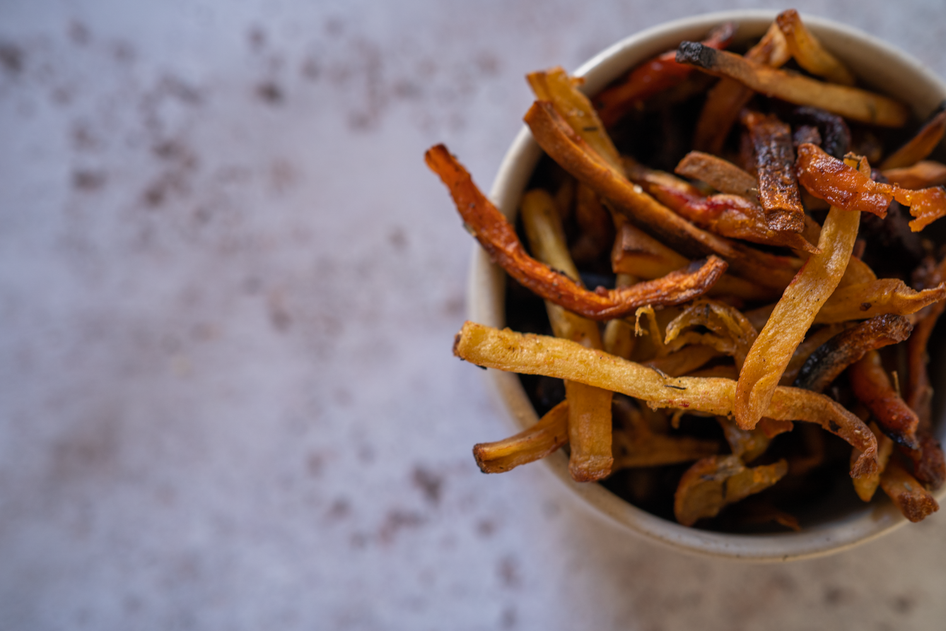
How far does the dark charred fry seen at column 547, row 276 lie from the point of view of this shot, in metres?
It's roughly 0.180 metres from the lens.
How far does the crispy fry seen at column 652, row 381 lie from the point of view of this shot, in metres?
It's roughly 0.168 metres from the lens.
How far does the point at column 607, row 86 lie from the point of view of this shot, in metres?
It's roughly 0.206 metres from the lens.
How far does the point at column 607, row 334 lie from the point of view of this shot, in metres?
It's roughly 0.188 metres from the lens.
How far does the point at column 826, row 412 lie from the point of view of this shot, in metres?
It's roughly 0.170 metres from the lens.
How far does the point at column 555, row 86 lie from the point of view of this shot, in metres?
It's roughly 0.187 metres from the lens.
